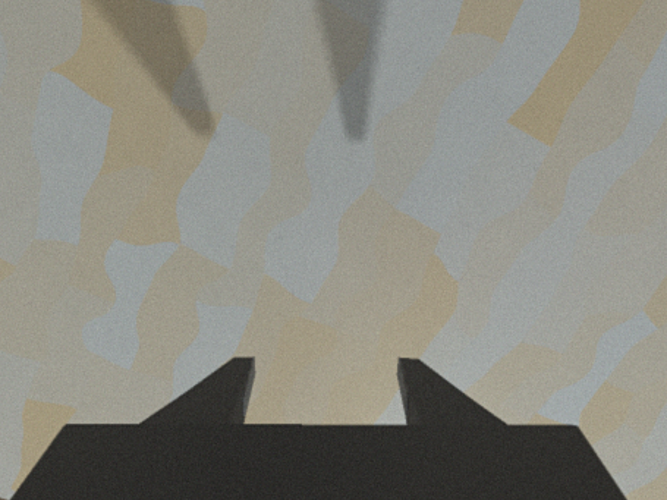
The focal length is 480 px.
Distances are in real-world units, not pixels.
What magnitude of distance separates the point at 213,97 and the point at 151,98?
0.024m

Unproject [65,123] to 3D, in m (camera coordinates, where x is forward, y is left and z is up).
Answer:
(0.192, 0.105, 0.049)

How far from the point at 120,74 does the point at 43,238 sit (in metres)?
0.081

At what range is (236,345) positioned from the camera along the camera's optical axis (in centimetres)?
23.2

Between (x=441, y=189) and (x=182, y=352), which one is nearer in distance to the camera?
(x=441, y=189)

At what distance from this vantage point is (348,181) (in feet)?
0.659

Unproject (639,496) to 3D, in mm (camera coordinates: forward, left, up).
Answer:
(273, -178, -143)

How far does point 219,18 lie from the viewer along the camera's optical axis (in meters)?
0.177

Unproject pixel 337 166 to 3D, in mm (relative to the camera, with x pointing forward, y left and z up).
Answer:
(198, -2, 34)

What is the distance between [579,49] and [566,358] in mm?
143

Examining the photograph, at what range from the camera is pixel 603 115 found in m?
0.190

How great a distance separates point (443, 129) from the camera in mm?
192

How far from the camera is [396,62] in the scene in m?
0.183

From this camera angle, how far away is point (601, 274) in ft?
0.713

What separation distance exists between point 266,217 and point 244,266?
2.5 centimetres

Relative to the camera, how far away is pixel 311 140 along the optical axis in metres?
0.194

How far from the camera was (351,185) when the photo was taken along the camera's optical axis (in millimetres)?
201

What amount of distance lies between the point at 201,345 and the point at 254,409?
0.046 metres

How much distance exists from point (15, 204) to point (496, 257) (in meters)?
0.208
